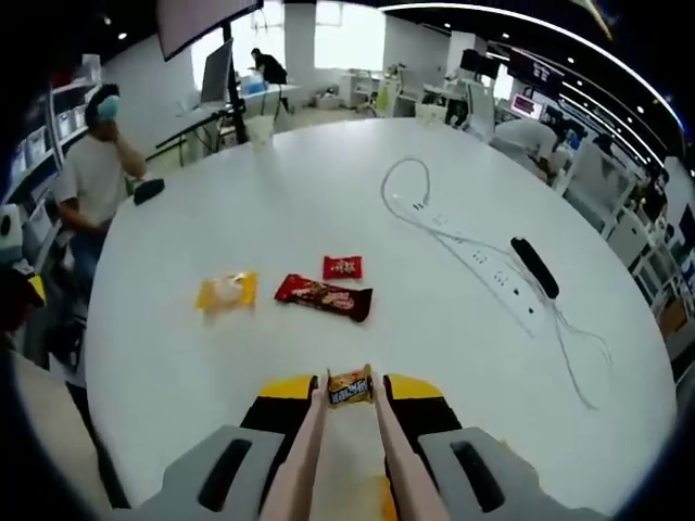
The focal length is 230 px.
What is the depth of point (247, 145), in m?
0.52
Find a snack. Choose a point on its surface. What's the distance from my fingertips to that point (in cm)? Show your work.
Where the fingertips would meet: pixel (370, 363), depth ≈ 12.8 cm
Snack: pixel (341, 301), depth ≈ 22.2 cm
Ahead = object depth - fingertip depth = 22.2 - 12.8 = 9.4 cm
Right of the fingertips ≈ -2.1 cm
Down from the fingertips ≈ -2.4 cm
Distance = √(ahead² + right² + down²) = √(9.4² + (-2.1)² + (-2.4)²) = 9.9 cm
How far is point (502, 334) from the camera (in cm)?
21.2
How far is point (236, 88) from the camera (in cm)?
54.5
